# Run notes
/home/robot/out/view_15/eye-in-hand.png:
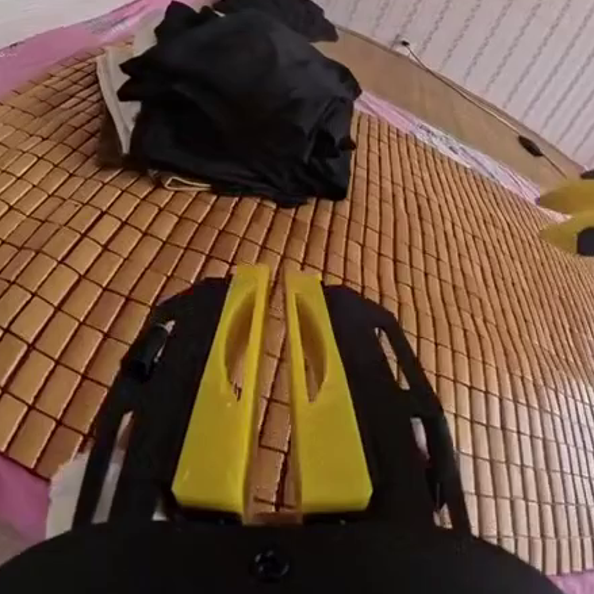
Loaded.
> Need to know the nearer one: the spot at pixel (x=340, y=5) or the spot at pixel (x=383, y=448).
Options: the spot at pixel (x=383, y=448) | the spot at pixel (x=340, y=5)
the spot at pixel (x=383, y=448)
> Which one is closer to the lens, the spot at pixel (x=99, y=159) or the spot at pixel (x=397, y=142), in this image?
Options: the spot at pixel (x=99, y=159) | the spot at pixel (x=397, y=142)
the spot at pixel (x=99, y=159)
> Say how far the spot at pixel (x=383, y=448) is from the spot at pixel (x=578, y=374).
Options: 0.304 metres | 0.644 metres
0.644 metres
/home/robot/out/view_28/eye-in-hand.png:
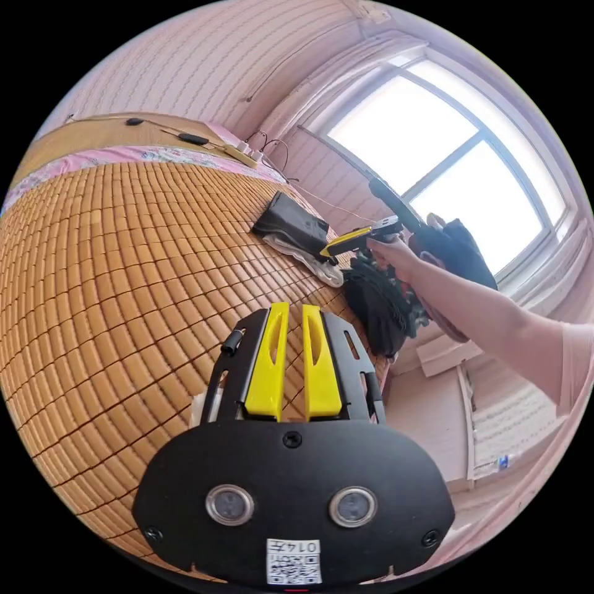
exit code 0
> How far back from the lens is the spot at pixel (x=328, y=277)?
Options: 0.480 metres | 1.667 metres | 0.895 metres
0.480 metres
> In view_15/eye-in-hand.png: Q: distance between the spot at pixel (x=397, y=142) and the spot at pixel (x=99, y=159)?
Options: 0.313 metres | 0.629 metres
0.629 metres
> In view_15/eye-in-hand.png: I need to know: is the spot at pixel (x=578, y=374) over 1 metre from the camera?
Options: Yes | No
No
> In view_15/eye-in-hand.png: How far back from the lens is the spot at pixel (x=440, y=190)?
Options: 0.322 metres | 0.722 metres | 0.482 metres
0.722 metres
